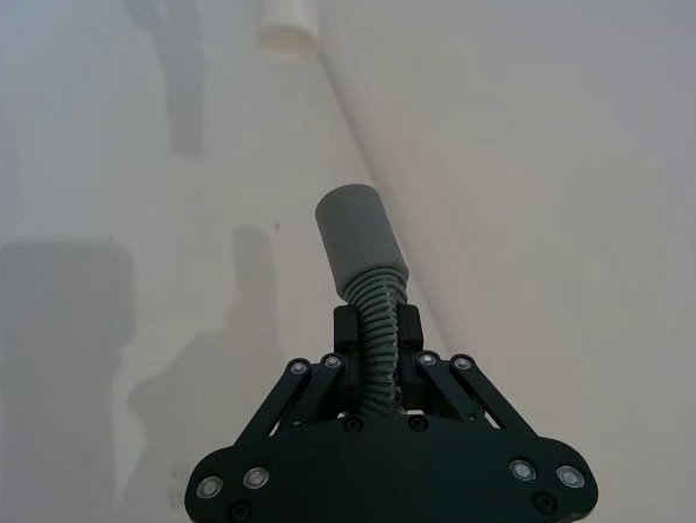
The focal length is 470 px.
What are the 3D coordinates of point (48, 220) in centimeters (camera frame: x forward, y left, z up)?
(22.0, 14.2, 2.0)

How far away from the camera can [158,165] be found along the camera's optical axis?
10.34 inches

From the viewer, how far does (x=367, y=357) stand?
0.528 feet

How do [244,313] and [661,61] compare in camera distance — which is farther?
[661,61]

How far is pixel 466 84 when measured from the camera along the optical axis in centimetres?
43.5

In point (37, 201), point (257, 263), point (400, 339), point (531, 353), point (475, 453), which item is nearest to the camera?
point (475, 453)

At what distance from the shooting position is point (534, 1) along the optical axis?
397mm

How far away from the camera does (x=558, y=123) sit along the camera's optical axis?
0.388 metres

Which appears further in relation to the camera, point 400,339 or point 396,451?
point 400,339

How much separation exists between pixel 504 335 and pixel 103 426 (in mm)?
336

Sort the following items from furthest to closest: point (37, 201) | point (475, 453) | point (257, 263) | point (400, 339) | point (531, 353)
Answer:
point (531, 353)
point (257, 263)
point (37, 201)
point (400, 339)
point (475, 453)

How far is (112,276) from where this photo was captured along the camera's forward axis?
22.7cm

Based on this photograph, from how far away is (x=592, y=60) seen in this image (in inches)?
14.67

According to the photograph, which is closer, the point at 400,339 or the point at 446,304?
the point at 400,339

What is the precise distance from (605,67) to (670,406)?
272 mm

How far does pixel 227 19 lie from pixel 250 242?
0.189m

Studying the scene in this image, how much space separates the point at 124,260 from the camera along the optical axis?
0.233 m

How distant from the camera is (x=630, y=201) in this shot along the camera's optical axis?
358 mm

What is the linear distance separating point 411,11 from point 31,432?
467 millimetres

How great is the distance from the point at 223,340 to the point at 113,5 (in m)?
0.240

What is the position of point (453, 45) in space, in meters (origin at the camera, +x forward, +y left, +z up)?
(0.441, -0.101, 0.207)

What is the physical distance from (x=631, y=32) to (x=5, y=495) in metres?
0.483

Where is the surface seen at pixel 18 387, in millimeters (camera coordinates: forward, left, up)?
(185, 131, -50)
